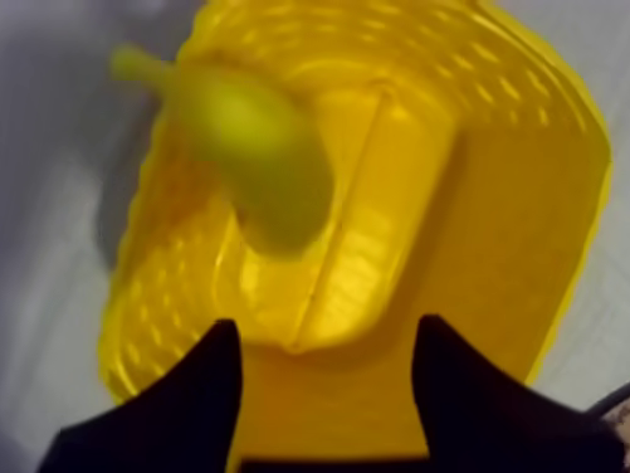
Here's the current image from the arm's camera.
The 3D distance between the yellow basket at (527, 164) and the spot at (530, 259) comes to 5.1 centimeters.
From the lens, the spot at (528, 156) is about 23.4 centimeters away.
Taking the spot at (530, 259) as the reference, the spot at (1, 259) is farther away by 6.0 centimeters.
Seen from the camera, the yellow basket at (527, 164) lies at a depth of 23.4 centimeters.
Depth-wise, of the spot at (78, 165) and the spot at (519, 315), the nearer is the spot at (519, 315).
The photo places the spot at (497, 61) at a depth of 22.2 centimeters.
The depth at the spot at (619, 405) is 32.5 centimeters.
